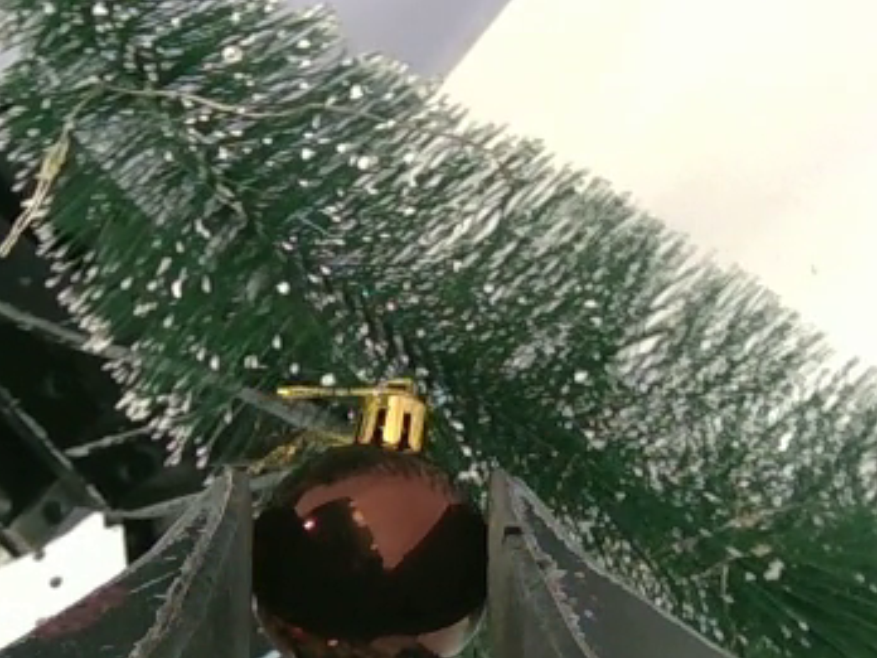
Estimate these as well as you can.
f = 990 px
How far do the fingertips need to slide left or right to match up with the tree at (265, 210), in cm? Left by 1.8 cm
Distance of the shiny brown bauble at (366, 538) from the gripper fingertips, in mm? 13 mm
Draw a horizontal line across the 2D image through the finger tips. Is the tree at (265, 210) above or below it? Above
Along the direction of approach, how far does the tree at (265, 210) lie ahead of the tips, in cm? 4.0 cm
